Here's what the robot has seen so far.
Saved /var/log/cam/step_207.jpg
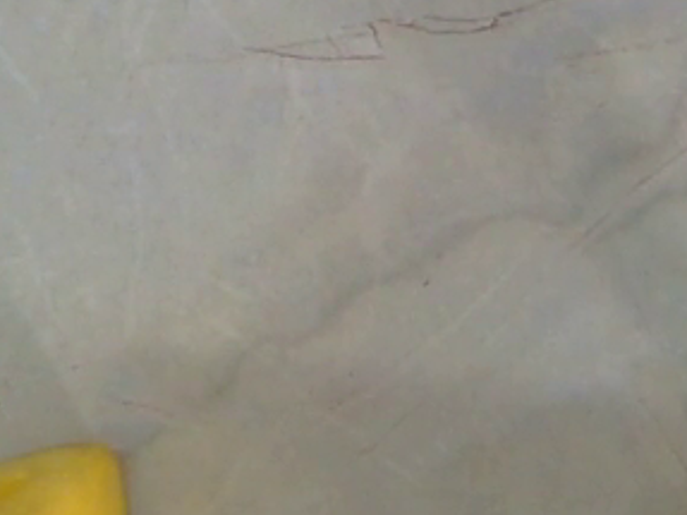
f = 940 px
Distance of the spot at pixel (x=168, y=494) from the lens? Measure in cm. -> Relative to the camera, the spot at pixel (x=168, y=494) sits at a depth of 10.1 cm.
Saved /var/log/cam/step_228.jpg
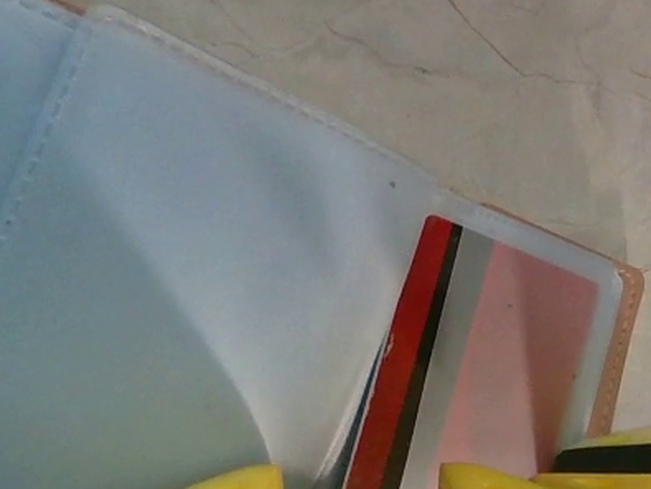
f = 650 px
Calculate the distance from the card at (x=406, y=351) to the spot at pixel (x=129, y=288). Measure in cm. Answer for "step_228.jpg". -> The spot at pixel (x=129, y=288) lies at a distance from the card at (x=406, y=351) of about 4.6 cm.
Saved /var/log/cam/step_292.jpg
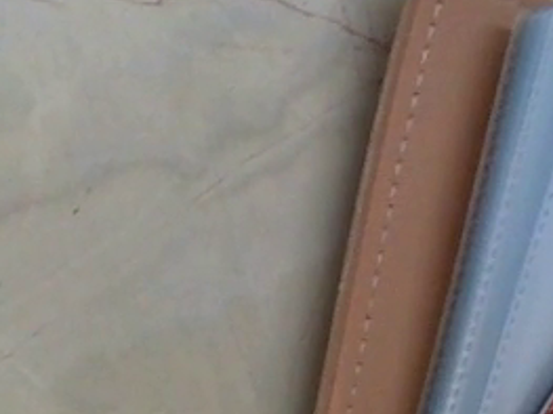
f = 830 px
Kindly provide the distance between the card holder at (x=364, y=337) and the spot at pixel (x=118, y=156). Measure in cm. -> The card holder at (x=364, y=337) and the spot at pixel (x=118, y=156) sit about 3.9 cm from each other.
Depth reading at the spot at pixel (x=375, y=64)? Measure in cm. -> The spot at pixel (x=375, y=64) lies at roughly 11.4 cm from the camera.
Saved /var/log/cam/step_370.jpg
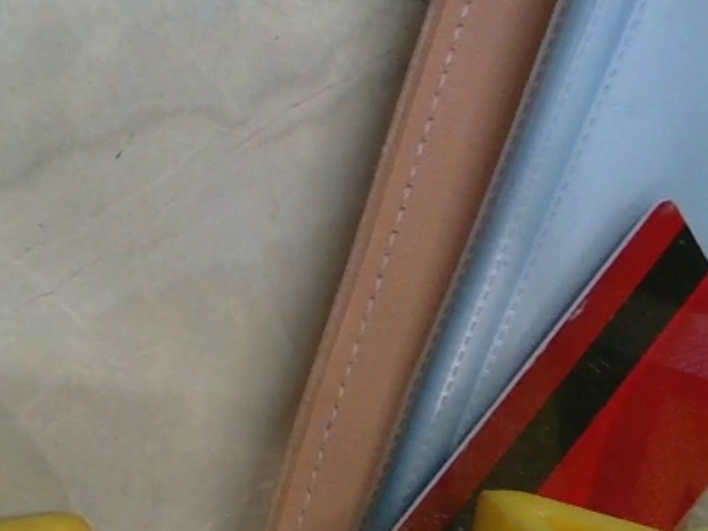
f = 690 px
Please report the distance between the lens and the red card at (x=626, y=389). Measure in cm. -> In camera coordinates, the red card at (x=626, y=389) has a depth of 10.7 cm.
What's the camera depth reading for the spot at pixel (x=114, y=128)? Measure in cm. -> The depth of the spot at pixel (x=114, y=128) is 7.6 cm.
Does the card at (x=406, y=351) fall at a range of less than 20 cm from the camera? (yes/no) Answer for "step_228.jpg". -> yes
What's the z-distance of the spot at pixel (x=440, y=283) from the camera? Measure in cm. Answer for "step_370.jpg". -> The photo places the spot at pixel (x=440, y=283) at a depth of 9.2 cm.
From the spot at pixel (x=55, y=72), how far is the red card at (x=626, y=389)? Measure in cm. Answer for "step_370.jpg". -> Measured point to point, the spot at pixel (x=55, y=72) and the red card at (x=626, y=389) are 9.0 cm apart.
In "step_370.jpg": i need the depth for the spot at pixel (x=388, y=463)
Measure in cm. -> Measured from the camera, the spot at pixel (x=388, y=463) is 9.6 cm away.
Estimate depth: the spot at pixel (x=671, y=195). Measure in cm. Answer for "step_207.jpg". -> Looking through the camera, the spot at pixel (x=671, y=195) is about 8.9 cm away.
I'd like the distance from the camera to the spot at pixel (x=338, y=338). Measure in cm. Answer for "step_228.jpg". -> By my estimate, the spot at pixel (x=338, y=338) is 9.6 cm from the camera.
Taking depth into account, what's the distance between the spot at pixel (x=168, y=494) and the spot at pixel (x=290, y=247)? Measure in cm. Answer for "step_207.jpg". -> From the spot at pixel (x=168, y=494) to the spot at pixel (x=290, y=247) it is 2.8 cm.
